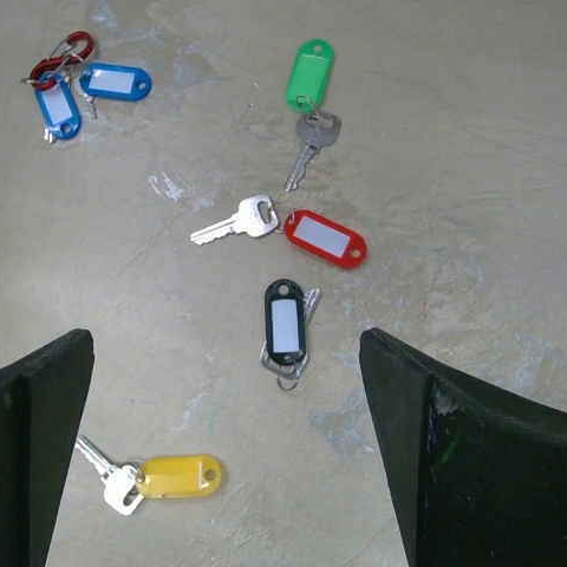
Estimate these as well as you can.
Question: Which half of the frame is the worse place to drop a tool that must not touch the red clip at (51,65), left or right?
A: left
B: right
Answer: A

Question: Moving the green-tagged key at (306,89) only sideways to close the gap with the red clip, does it go right or left?
A: left
B: right
Answer: A

